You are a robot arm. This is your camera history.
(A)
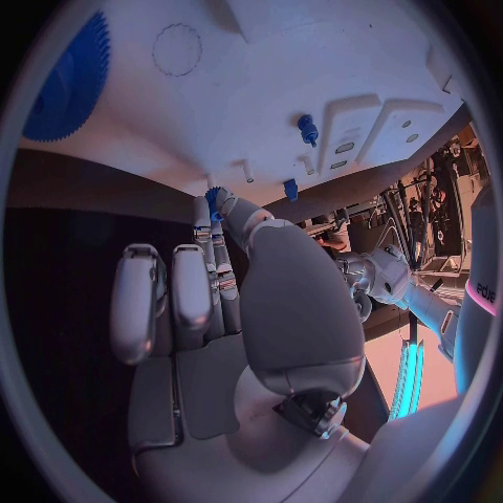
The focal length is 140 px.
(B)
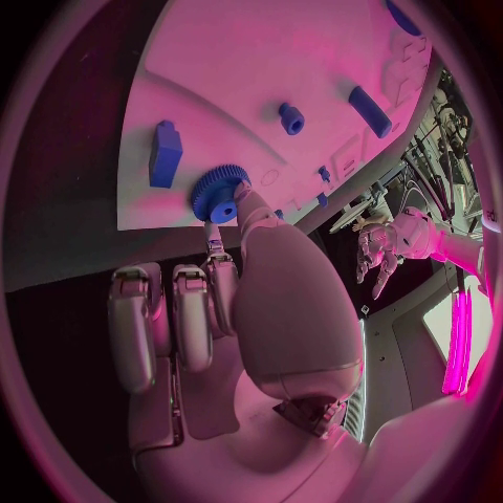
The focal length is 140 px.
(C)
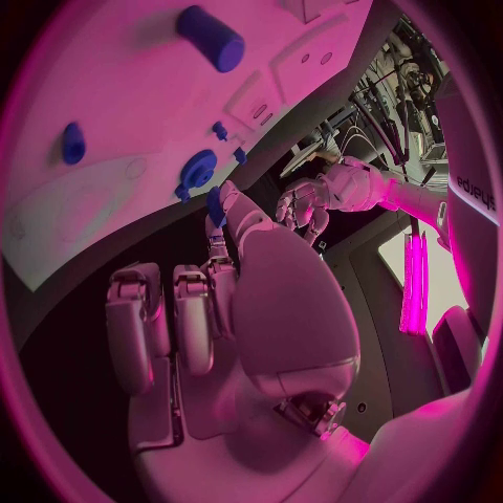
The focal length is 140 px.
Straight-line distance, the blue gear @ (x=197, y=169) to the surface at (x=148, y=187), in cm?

6.9 cm.

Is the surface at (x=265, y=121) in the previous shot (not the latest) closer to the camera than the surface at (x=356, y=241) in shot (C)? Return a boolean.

True

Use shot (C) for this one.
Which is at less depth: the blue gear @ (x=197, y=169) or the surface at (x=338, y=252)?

The blue gear @ (x=197, y=169).

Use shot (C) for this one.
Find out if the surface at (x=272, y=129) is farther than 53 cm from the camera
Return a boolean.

False

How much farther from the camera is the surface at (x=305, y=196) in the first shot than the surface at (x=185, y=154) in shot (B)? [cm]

21.1 cm.

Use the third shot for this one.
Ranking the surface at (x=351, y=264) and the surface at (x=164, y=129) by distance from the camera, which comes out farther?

The surface at (x=351, y=264).

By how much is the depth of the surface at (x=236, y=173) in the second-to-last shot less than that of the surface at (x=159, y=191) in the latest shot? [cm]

5.6 cm.

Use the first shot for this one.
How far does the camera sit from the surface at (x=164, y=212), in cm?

18.2 cm.

